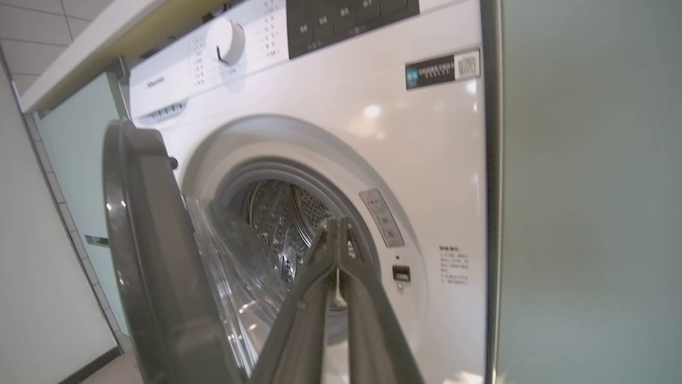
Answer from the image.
Question: depth of the surface at (538, 240)
Answer: 232mm, roughly.

Question: The surface at (540, 289) is how far from the camera?
Answer: The depth is 242mm.

Question: Measure the straight-line distance from the surface at (505, 145) to the surface at (419, 272).
Answer: Straight line: 171mm.

Question: Distance of the surface at (419, 272) from the lens?
Answer: 314mm.

Question: depth of the surface at (559, 178)
Answer: Looks like 211mm.

Question: Depth-wise, how much farther is the surface at (94, 346) than the surface at (505, 145)?
Answer: Just about 705mm.

Question: What is the distance between the camera and the surface at (219, 34)?
Answer: About 350mm from the camera.

